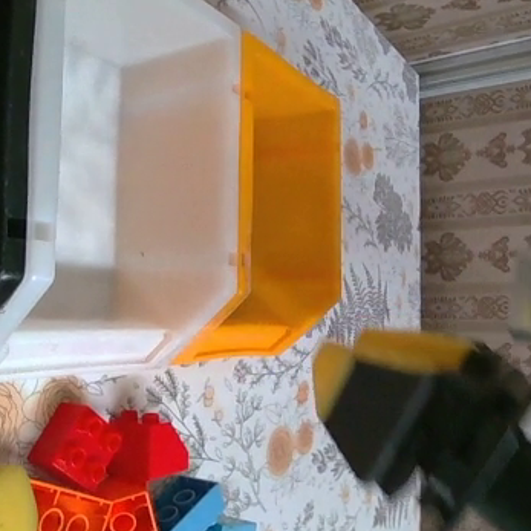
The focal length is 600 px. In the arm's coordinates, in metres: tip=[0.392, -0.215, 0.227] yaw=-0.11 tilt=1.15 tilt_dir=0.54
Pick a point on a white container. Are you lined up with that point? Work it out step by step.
White container: at (136, 58)
Going straight down, the gripper lands: left of the picture
Offset right in the picture ≈ 0.142 m
Offset up in the picture ≈ 0.182 m
Picture right, in the arm's axes = (cos(yaw), sin(yaw)) = (cos(-0.11), sin(-0.11)) = (0.994, -0.110)
Picture up, in the arm's axes = (-sin(yaw), cos(yaw)) = (0.110, 0.994)
Move = offset right × picture right + offset up × picture up = 0.142 × (0.994, -0.110) + 0.182 × (0.110, 0.994) = (0.161, 0.165) m
New position = tip + move = (0.392, -0.215) + (0.161, 0.165) = (0.553, -0.050) m
Distance to move = √(0.161² + 0.165²) = 0.231 m
Lined up (within 0.02 m)? 0.231 ≥ 0.02, so no
